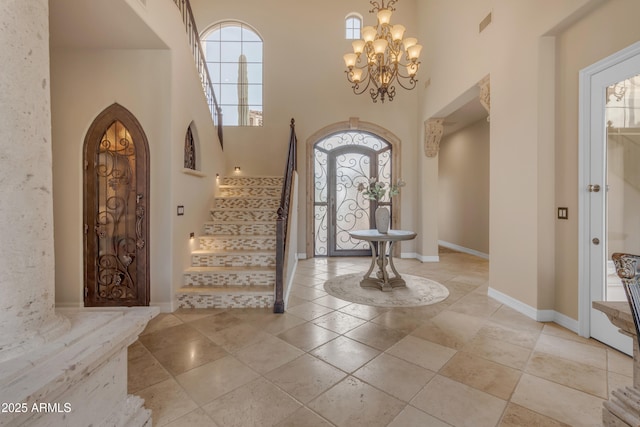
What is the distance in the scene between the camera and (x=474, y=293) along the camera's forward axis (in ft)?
12.8

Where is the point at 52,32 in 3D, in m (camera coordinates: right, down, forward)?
(-2.69, -1.82, 2.79)

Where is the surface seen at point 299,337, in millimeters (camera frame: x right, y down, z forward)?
(-191, 1157, 2588)

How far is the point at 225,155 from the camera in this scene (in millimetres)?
6082

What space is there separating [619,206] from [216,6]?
7589mm

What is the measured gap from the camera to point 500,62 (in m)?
3.51

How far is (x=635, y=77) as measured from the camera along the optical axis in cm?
225

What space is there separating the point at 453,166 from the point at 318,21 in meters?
5.13

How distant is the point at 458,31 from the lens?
4477 millimetres

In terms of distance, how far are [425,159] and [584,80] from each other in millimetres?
3451

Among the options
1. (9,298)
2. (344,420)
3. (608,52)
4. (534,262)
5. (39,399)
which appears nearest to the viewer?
(39,399)

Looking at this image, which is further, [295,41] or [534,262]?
[295,41]

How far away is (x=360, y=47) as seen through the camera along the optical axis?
380cm

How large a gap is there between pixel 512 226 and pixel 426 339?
1.87 m

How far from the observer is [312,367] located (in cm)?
210

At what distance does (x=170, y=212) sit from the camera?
3.25 metres

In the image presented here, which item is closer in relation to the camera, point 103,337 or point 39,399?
point 39,399

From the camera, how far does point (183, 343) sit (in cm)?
248

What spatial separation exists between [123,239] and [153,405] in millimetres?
2182

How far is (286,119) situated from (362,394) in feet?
18.4

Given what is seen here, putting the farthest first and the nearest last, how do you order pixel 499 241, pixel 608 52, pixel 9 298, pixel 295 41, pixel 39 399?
pixel 295 41
pixel 499 241
pixel 608 52
pixel 9 298
pixel 39 399

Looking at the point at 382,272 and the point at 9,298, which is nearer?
the point at 9,298

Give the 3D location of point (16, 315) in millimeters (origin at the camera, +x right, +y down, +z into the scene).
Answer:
(-1158, 389, 1059)
